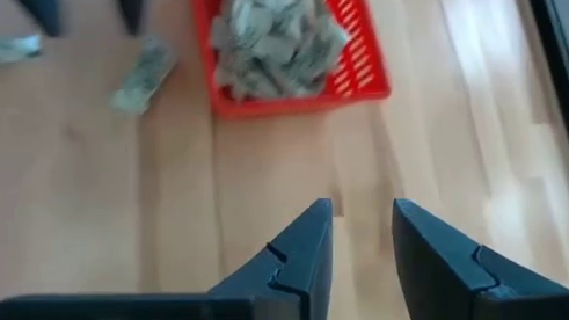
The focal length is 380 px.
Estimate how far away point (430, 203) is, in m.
0.299
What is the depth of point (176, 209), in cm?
22.3
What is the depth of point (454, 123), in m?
0.332
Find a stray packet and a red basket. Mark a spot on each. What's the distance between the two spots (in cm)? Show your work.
Stray packet: pixel (155, 63), depth ≈ 23.2 cm
Red basket: pixel (356, 81), depth ≈ 26.4 cm
Gap across the image ≈ 12.5 cm
Depth gap = 26.4 − 23.2 = 3.2 cm
Straight-line distance = √(gap across the image² + depth gap²) = √(12.5² + 3.2²) = 12.9 cm
